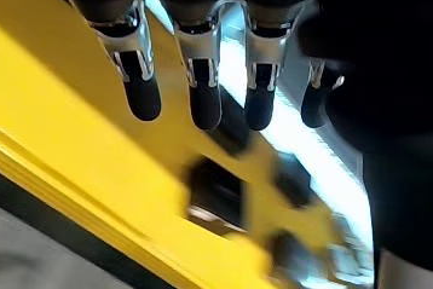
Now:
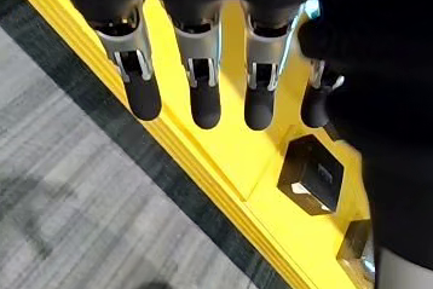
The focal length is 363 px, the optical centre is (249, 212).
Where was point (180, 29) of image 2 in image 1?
on the gripper
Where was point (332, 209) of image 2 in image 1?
[242, 228]
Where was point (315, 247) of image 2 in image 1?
[234, 268]
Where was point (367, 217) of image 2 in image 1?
[288, 225]
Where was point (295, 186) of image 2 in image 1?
[194, 210]
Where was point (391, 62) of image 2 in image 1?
on the gripper
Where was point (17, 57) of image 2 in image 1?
out of view
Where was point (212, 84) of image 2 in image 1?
on the gripper
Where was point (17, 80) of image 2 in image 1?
out of view
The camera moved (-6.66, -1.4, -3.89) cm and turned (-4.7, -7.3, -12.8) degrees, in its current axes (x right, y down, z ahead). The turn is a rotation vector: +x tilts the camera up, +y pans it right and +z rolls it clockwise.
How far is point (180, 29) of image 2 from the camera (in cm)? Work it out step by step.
In image 1: it moves with the camera, so can't triangulate
Depth ≈ 13.3 cm
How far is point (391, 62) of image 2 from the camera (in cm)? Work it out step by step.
In image 1: it moves with the camera, so can't triangulate
Depth ≈ 5.2 cm
